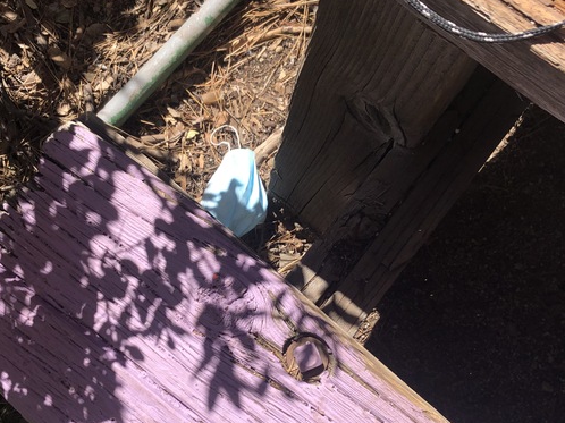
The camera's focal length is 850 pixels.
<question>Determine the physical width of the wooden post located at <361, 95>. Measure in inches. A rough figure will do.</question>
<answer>My estimate is 8 in.</answer>
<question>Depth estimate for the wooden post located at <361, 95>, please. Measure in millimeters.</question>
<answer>Maybe 1250 mm.</answer>
